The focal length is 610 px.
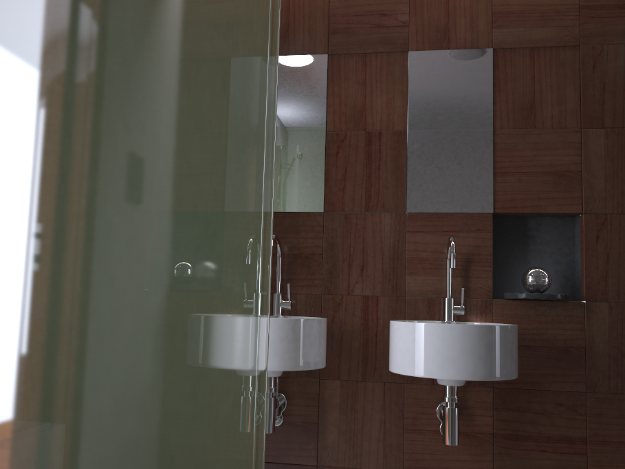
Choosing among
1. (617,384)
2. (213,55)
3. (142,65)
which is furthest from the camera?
(617,384)

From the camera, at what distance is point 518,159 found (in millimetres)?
2288

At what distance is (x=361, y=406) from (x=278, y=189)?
88cm

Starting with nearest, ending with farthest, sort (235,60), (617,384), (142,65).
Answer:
1. (142,65)
2. (235,60)
3. (617,384)

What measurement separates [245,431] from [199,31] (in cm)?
45

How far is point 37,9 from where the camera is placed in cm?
30

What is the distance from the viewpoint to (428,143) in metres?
2.34

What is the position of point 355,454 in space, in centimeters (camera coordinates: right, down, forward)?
(16, 81, 224)

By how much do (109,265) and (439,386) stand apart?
6.61ft

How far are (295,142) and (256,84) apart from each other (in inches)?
65.3

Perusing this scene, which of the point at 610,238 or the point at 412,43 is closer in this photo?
the point at 610,238

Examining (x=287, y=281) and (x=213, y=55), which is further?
(x=287, y=281)

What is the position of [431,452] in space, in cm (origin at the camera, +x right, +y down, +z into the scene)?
(43, 79, 220)

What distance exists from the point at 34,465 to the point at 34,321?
0.24 feet

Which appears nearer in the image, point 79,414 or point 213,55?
point 79,414

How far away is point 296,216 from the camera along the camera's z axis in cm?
238

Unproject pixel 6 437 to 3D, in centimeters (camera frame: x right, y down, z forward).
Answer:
(-14, 9, 28)

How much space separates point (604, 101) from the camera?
2269 mm

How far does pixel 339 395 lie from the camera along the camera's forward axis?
2275 millimetres

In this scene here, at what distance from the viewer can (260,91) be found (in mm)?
780

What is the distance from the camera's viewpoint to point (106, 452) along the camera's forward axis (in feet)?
1.24

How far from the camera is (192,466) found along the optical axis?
0.54 m

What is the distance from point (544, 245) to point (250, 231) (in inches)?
74.0
